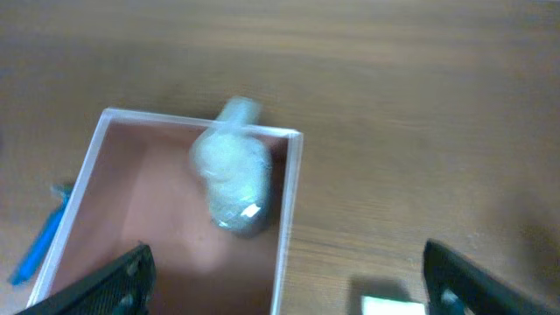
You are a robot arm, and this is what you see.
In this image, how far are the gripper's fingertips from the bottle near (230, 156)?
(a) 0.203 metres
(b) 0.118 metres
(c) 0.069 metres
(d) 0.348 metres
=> b
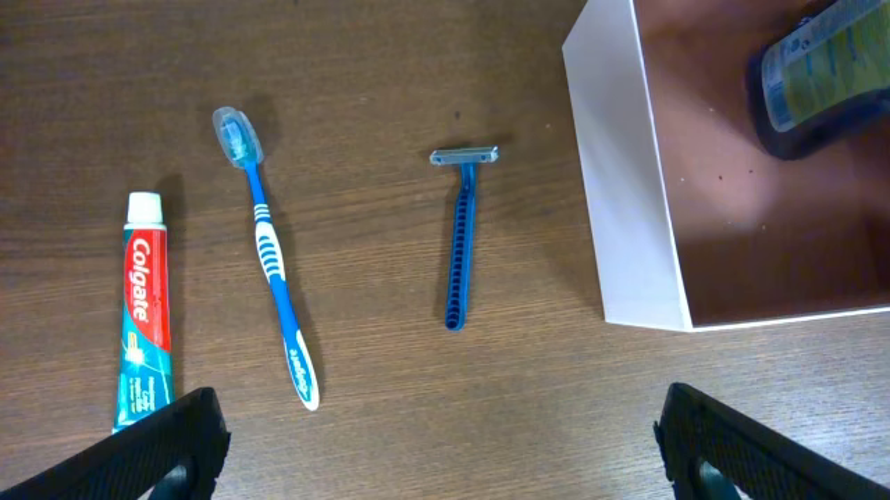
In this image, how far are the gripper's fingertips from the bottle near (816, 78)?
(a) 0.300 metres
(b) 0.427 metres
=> a
